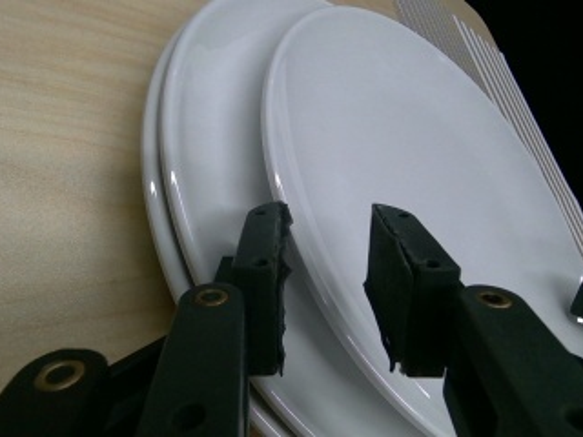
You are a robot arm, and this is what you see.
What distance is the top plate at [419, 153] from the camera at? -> 8.0 in
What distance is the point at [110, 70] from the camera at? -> 4.8 in
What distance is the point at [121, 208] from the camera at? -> 4.2 in
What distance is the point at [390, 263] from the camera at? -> 3.2 in
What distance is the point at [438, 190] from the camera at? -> 8.1 in
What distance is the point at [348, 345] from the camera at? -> 3.6 in
